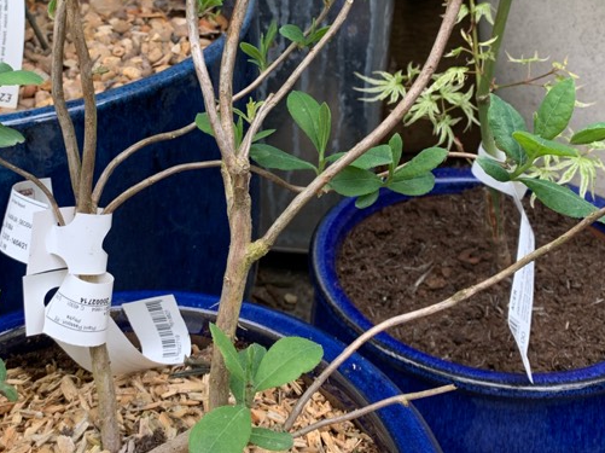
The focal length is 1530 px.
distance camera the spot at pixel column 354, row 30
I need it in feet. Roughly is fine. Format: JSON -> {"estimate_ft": 5}
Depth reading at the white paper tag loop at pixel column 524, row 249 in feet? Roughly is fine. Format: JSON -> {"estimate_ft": 4}
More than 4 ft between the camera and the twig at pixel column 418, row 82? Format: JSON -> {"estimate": false}
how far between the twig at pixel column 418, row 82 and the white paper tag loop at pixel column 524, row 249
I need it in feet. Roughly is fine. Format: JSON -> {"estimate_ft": 1}
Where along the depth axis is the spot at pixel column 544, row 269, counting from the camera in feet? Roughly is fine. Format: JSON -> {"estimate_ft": 4}
